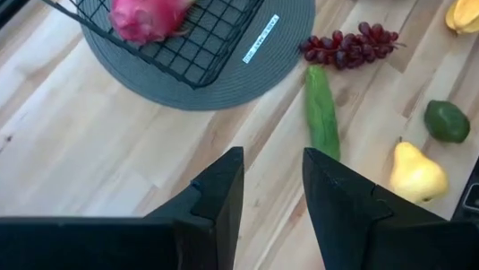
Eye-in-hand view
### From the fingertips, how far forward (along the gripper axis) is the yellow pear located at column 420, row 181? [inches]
9.4

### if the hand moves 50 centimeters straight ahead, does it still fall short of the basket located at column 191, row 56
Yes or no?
no

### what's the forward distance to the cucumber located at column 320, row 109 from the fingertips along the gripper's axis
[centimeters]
29.9

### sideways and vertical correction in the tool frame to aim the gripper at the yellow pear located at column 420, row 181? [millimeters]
217 right, then 167 down

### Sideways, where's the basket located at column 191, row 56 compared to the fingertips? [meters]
0.103 left

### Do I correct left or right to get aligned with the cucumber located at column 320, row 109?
right

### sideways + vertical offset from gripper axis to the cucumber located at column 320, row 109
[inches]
3.4 right, then 3.4 down

